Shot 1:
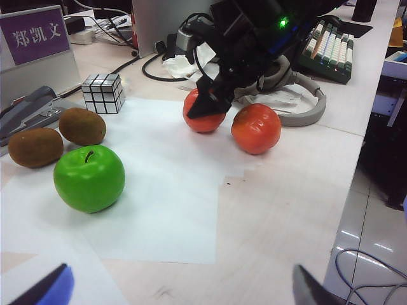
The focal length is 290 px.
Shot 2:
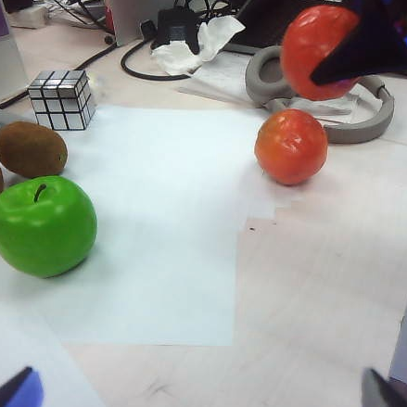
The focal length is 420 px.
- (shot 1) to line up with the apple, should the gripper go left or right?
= left
